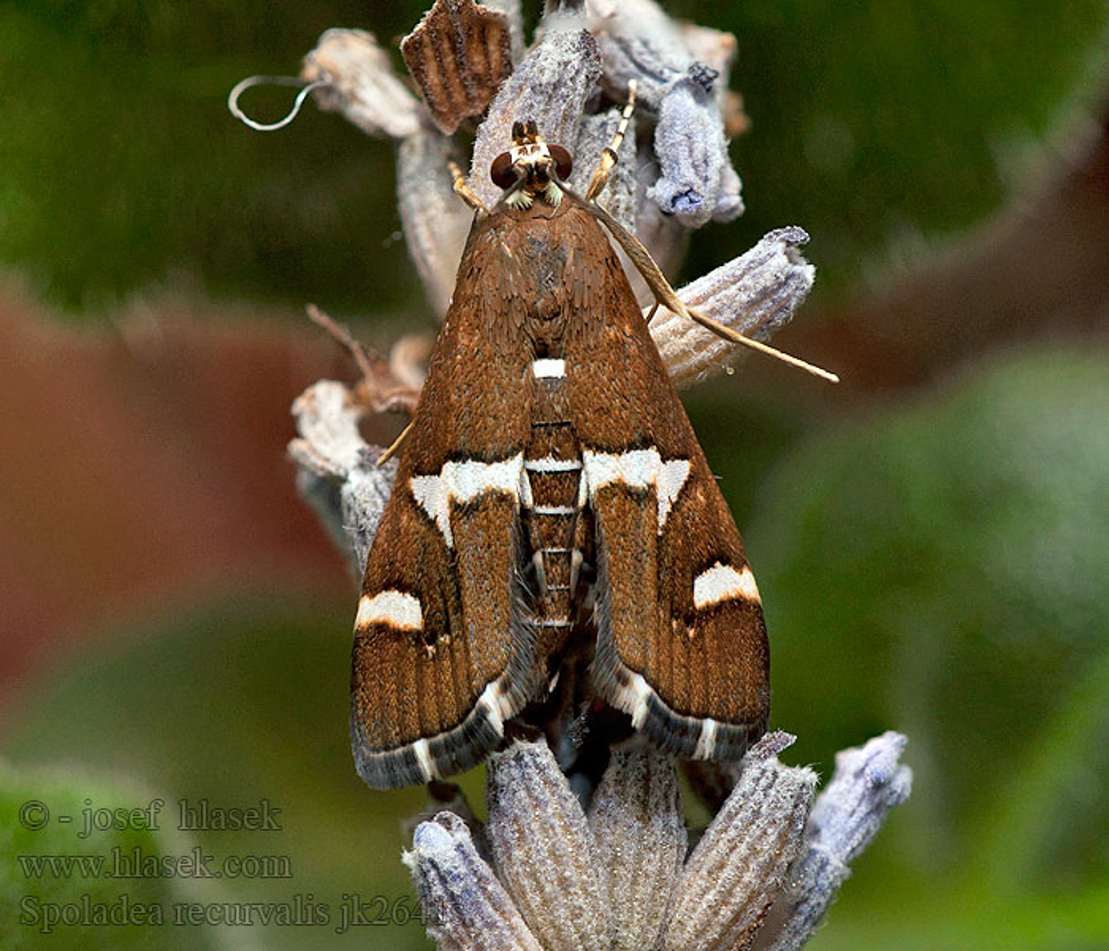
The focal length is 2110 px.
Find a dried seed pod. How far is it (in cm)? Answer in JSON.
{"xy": [838, 836], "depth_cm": 3.9}
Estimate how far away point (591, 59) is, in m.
0.040
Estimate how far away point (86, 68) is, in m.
0.047
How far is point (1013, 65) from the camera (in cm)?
5.0
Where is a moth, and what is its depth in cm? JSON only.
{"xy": [550, 512], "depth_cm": 3.9}
